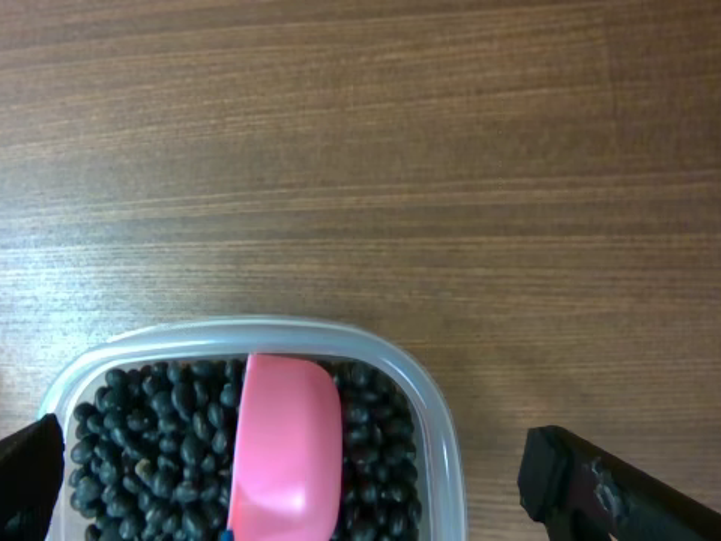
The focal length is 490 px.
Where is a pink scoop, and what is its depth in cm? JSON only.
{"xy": [286, 475], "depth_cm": 15.3}
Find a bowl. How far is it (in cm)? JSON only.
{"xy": [223, 337], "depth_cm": 18.1}
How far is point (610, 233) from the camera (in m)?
0.222
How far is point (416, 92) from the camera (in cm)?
25.1
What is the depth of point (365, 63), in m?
0.260
